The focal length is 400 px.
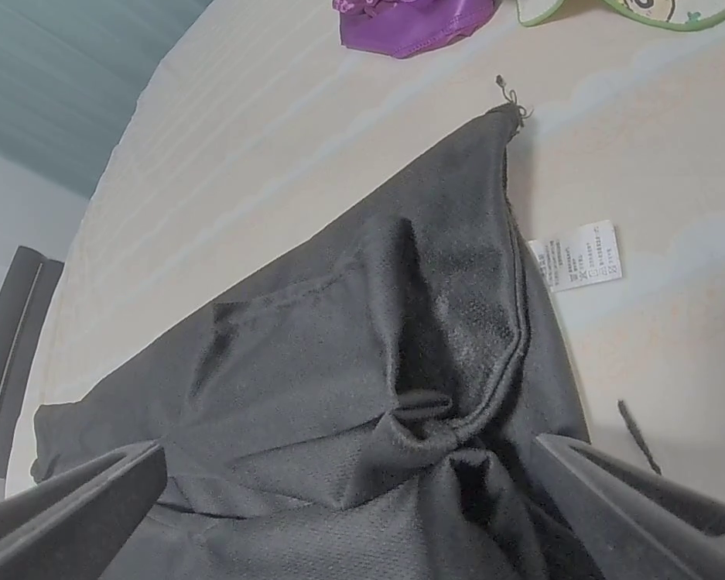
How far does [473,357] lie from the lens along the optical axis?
0.13 metres

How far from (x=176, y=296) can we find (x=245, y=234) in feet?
0.31

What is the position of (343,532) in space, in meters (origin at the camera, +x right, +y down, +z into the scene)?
(-0.006, 0.081, 0.124)

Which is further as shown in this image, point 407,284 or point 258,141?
point 258,141

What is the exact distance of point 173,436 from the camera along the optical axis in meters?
0.21

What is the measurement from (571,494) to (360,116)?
0.743 feet

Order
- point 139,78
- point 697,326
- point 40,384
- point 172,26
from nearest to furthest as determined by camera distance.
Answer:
point 697,326
point 40,384
point 172,26
point 139,78

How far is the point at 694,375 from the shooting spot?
9.4 centimetres

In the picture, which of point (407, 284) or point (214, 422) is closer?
point (407, 284)

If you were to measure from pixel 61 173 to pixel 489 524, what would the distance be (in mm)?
2709

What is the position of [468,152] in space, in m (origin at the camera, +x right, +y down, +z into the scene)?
(0.044, -0.056, 0.157)

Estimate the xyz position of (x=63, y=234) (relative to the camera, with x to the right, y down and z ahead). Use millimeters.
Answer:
(-1758, -294, 1976)

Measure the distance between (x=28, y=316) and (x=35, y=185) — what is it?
0.80m

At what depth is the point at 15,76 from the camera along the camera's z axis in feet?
4.39

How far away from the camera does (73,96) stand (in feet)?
5.03

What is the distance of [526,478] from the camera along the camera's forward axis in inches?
4.20

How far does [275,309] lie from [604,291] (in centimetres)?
14.8

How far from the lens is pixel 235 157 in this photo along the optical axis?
0.34 metres

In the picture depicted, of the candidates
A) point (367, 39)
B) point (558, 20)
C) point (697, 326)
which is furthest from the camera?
point (367, 39)

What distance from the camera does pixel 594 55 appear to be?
0.14m

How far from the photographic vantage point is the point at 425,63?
21.5 cm

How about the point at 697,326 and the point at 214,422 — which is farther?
the point at 214,422

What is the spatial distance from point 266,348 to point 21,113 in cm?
235.1
